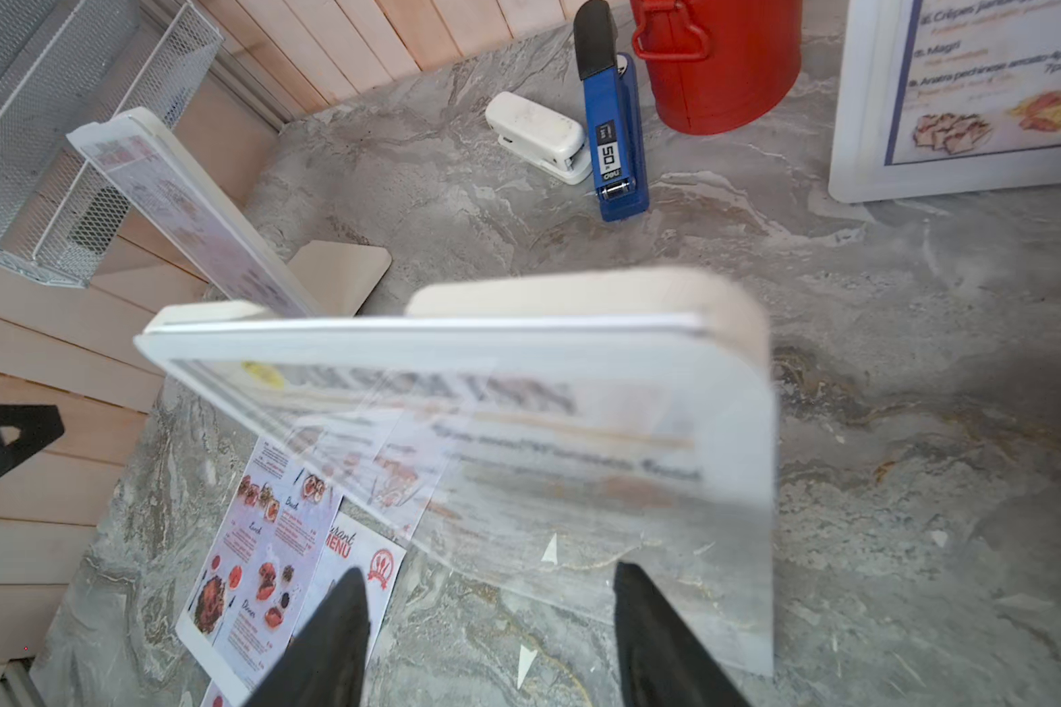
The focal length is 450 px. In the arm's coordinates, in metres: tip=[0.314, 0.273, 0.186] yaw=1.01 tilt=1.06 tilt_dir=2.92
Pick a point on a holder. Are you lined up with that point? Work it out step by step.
Holder: at (504, 385)
Going straight down, the gripper lands at: (672, 599)
Error right in the image: about 0.018 m (measured in the arm's xy plane; from this camera angle, the point appears left of the landing spot)
Error up in the image: about 0.030 m
Image right, in the arm's axes = (cos(yaw), sin(yaw)) = (cos(1.01), sin(1.01)) = (0.532, 0.847)
Image up, in the arm's axes = (-sin(yaw), cos(yaw)) = (-0.847, 0.532)
Move = error right * image right + error up * image up = 0.018 * (0.532, 0.847) + 0.030 * (-0.847, 0.532) = (-0.016, 0.031) m
Target = tip + move = (0.314, 0.273) + (-0.016, 0.031) = (0.298, 0.304) m
Distance to move = sqrt((-0.016)^2 + 0.031^2) = 0.035 m
Lined up (within 0.02 m)? 0.035 >= 0.02, so no
